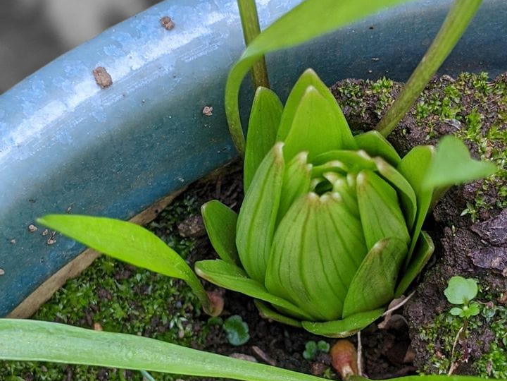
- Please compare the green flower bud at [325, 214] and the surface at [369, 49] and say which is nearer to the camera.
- the green flower bud at [325, 214]
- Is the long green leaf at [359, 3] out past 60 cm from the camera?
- nope
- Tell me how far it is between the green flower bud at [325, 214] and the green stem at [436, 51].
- approx. 5.6 cm
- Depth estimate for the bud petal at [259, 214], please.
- approx. 34.1 cm
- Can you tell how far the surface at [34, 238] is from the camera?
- approx. 36.4 cm
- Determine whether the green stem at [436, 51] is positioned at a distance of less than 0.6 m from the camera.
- yep
